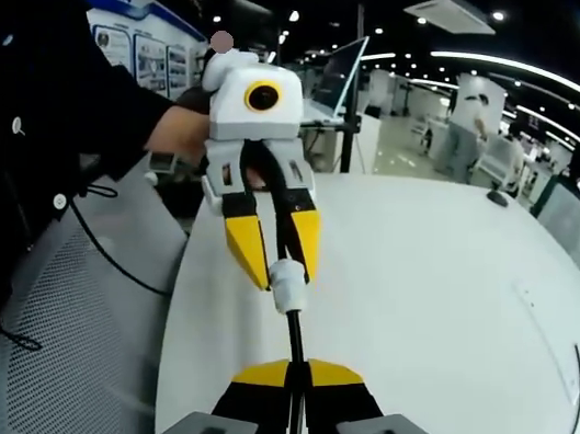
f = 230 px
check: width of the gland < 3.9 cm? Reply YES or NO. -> YES
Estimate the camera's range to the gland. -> 12.7 cm
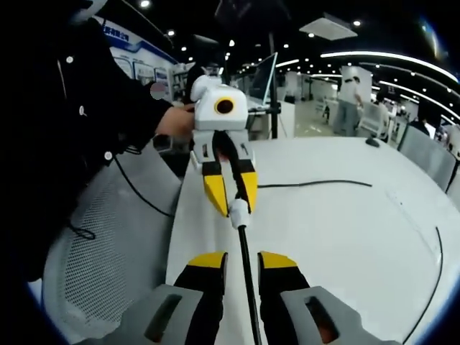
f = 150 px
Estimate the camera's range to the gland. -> 16.0 cm
